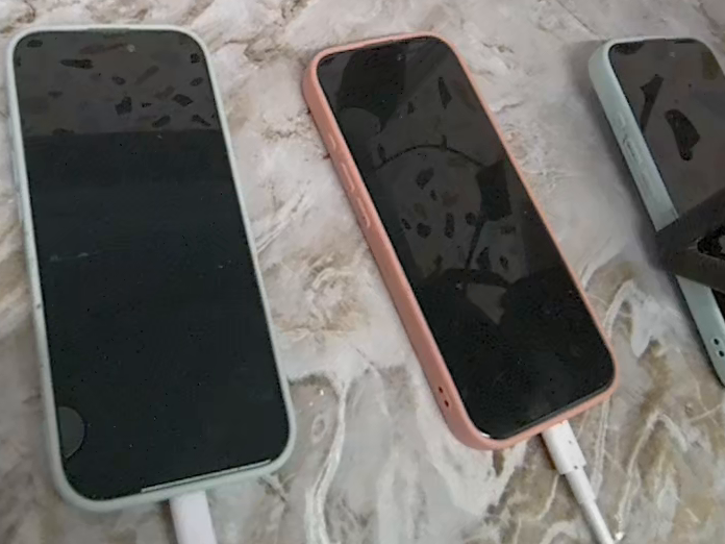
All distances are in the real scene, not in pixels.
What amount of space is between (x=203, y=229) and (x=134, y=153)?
0.03 meters

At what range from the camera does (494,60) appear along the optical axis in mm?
332

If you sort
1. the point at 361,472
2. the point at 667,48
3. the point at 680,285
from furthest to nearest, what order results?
1. the point at 667,48
2. the point at 680,285
3. the point at 361,472

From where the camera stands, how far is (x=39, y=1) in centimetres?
23.1

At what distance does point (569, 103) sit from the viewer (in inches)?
13.53

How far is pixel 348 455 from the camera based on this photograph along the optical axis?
0.769ft

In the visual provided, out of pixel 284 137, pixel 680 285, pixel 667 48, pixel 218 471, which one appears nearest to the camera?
pixel 218 471

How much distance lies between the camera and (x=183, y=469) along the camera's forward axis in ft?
0.65

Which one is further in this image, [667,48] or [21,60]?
[667,48]

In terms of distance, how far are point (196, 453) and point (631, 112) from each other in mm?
243

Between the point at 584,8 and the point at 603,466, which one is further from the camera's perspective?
the point at 584,8

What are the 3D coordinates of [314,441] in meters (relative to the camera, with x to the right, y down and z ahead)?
(-0.018, 0.050, 0.230)

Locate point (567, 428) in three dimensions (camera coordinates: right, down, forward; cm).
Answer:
(6.5, 4.9, 26.8)

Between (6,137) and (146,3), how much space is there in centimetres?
7.9

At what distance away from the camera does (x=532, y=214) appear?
0.29 meters

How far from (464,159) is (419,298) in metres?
0.06

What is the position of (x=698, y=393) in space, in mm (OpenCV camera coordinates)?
(124, 42, 316)

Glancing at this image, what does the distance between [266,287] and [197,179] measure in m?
0.04

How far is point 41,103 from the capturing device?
207mm

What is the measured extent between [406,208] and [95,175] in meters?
0.11

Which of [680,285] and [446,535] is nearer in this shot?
[446,535]

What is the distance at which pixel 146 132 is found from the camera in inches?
8.78

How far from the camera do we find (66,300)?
0.19 meters
